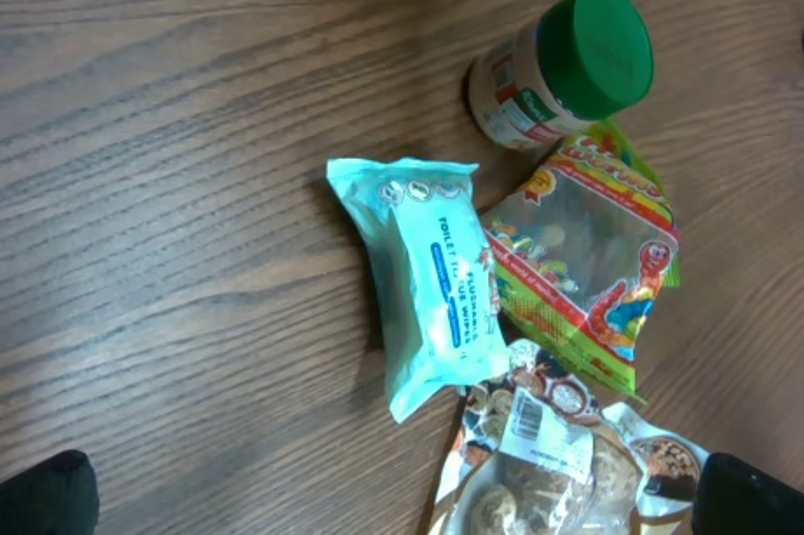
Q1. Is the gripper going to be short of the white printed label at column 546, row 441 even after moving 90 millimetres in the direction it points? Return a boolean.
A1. true

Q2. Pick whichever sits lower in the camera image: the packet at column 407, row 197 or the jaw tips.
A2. the jaw tips

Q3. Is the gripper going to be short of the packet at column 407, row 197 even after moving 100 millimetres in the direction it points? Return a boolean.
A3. true

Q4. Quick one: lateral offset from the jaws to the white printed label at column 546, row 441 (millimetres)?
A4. 85 millimetres right

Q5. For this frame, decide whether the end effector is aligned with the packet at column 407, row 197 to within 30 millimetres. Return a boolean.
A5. true

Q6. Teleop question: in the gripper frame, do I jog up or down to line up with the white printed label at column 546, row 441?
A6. down

